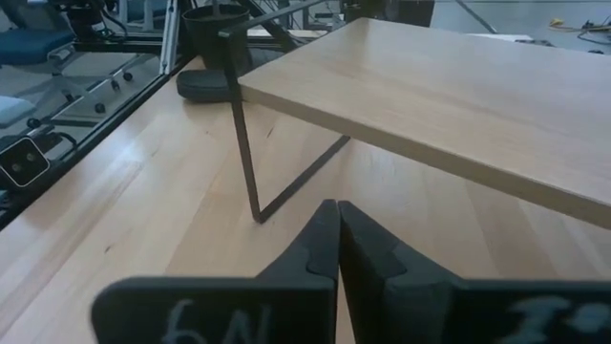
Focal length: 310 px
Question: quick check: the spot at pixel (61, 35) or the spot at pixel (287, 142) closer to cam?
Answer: The spot at pixel (287, 142)

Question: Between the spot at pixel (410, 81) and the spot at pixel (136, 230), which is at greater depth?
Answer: The spot at pixel (136, 230)

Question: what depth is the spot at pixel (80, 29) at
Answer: About 68.2cm

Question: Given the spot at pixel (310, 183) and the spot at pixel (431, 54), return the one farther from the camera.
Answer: The spot at pixel (310, 183)

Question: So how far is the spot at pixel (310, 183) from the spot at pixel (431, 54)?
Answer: About 17.6cm

